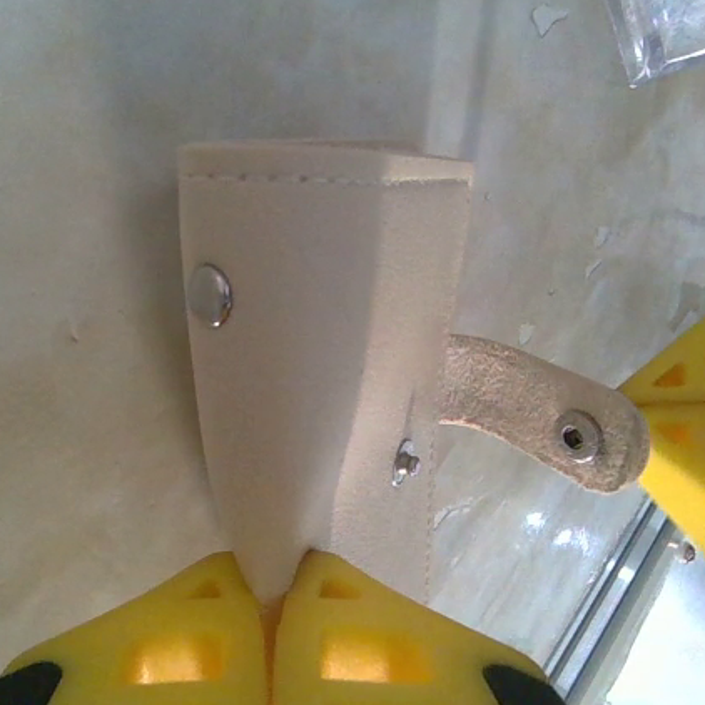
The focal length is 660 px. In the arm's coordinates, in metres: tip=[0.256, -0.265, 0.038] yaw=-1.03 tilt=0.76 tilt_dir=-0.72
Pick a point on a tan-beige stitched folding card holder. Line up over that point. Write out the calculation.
Tan-beige stitched folding card holder: pixel (326, 334)
Spot straight below the gripper: (169, 530)
Gap right in the image ≈ 0.007 m
Gap up in the image ≈ 0.038 m
Image right, in the arm's axes = (cos(yaw), sin(yaw)) = (cos(-1.03), sin(-1.03)) = (0.515, -0.857)
Image up, in the arm's axes = (-sin(yaw), cos(yaw)) = (0.857, 0.515)
Move = gap right × image right + gap up × image up = 0.007 × (0.515, -0.857) + 0.038 × (0.857, 0.515) = (0.036, 0.014) m
New position = tip + move = (0.256, -0.265) + (0.036, 0.014) = (0.292, -0.251) m
Length of the move = √(0.036² + 0.014²) = 0.039 m
Lined up before moving (within 0.02 m)? 0.039 ≥ 0.02, so no
